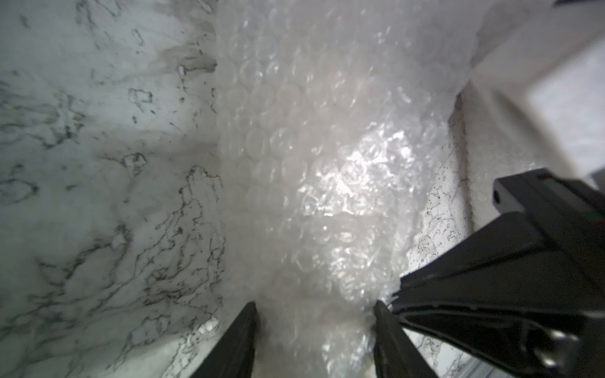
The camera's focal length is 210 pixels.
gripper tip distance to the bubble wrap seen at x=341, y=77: 3.5 inches
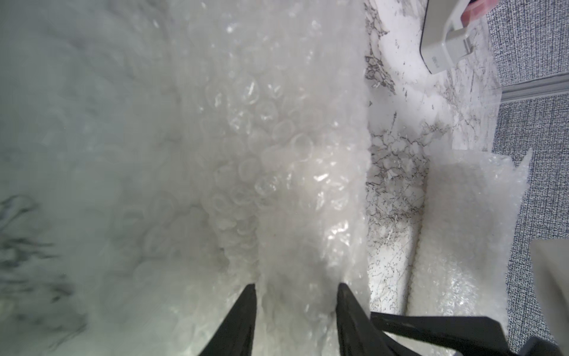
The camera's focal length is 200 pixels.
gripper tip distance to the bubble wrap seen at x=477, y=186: 10.6 inches
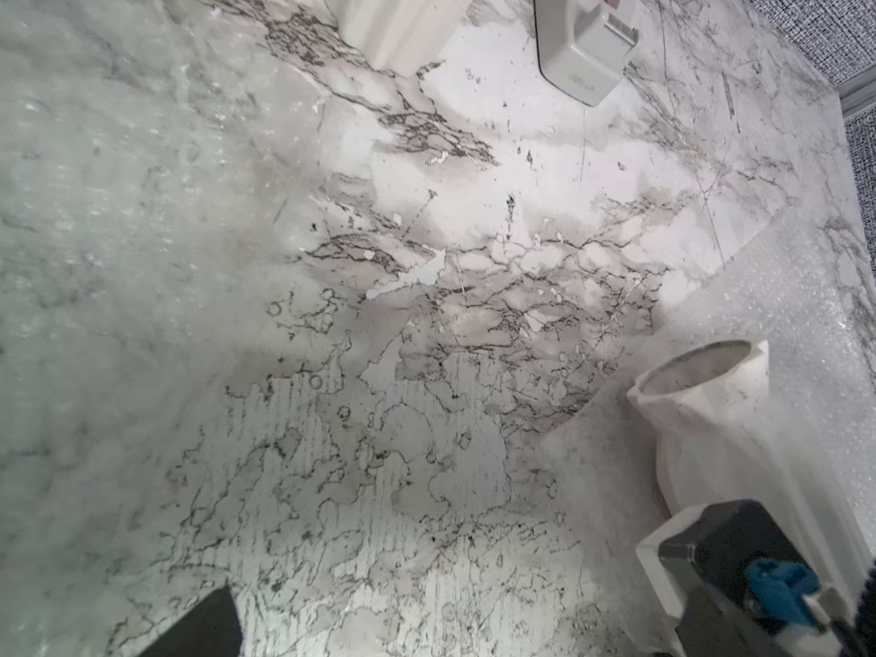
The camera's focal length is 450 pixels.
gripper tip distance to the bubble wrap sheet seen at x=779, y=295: 16.7 inches
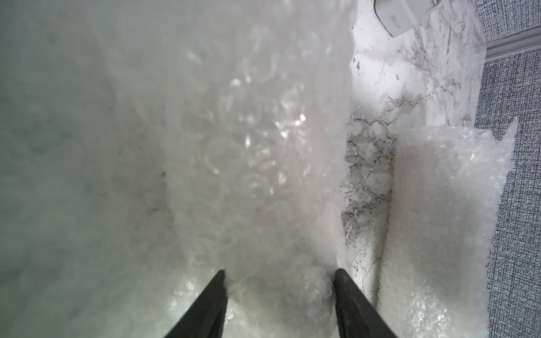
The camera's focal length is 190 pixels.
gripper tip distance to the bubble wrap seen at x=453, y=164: 8.2 inches
